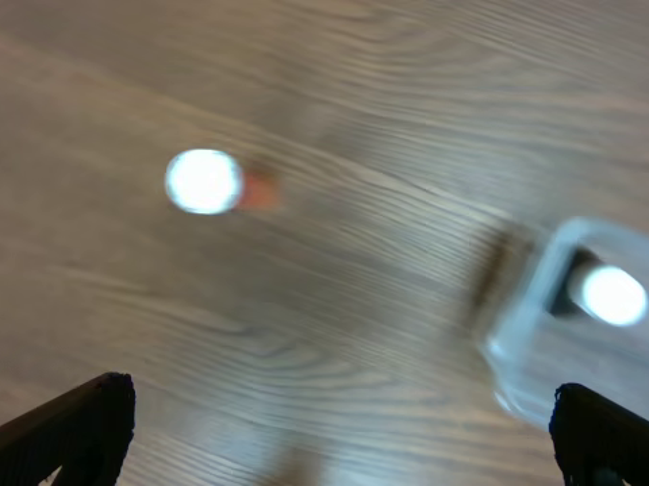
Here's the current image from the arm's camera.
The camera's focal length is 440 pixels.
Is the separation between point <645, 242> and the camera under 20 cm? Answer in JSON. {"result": false}
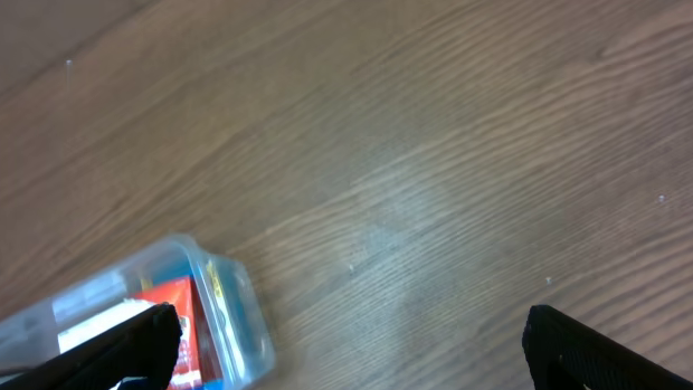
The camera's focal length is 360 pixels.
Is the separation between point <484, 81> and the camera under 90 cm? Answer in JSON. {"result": true}
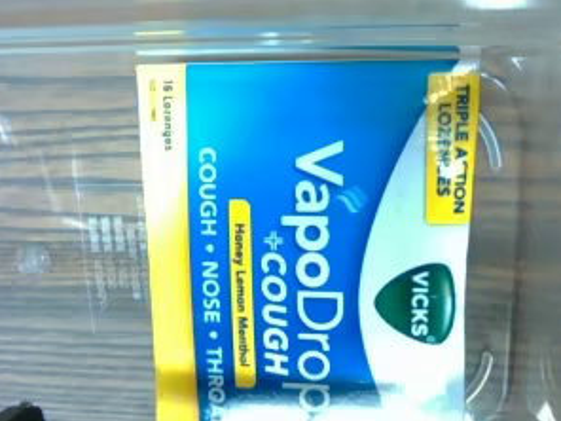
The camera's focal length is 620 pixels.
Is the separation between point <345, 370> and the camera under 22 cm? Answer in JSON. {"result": true}
